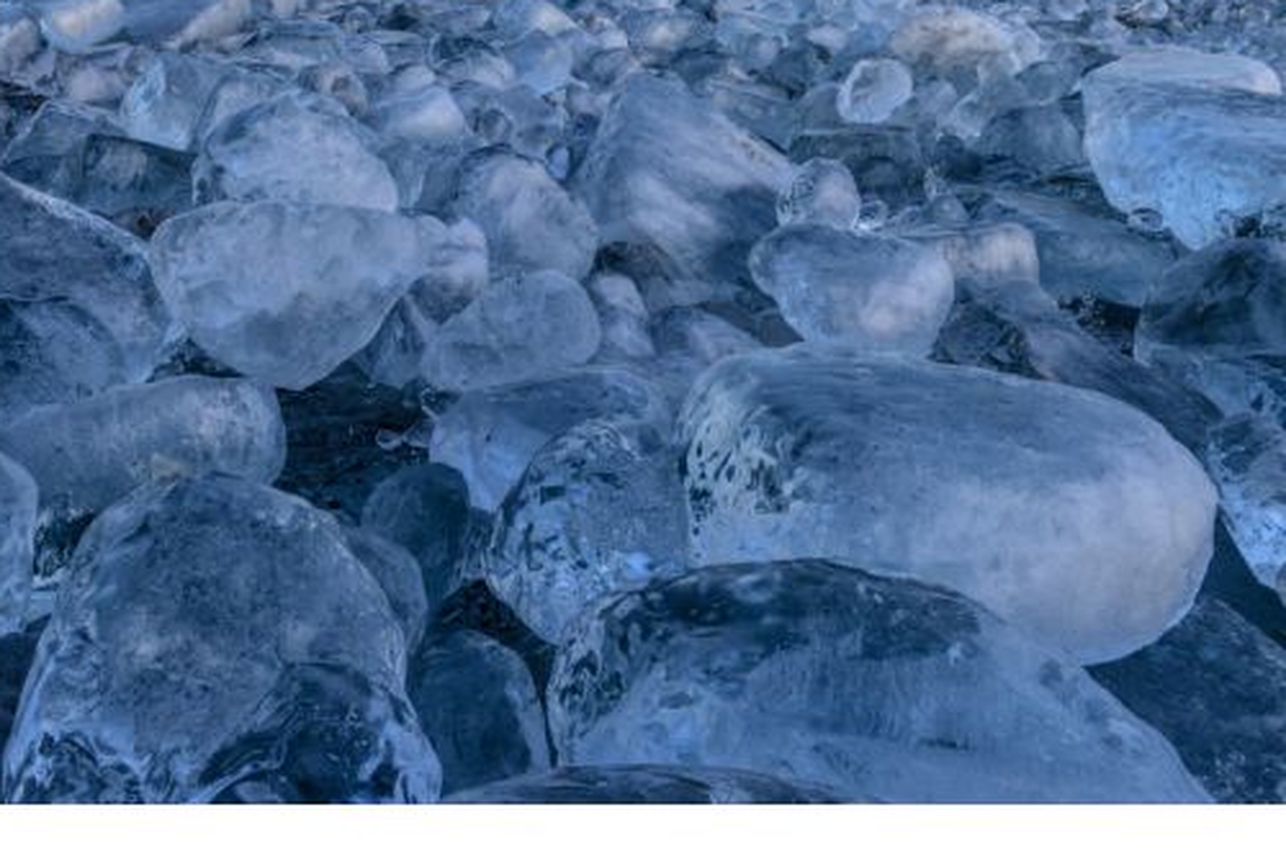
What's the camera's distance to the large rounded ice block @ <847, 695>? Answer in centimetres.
98.0 cm
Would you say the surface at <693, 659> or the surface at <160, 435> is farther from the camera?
the surface at <160, 435>
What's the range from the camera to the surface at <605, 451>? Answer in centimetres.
122.6 cm
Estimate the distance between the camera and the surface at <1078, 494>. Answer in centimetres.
110.8 cm
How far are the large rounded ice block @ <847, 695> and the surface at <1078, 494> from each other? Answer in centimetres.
22.2 cm
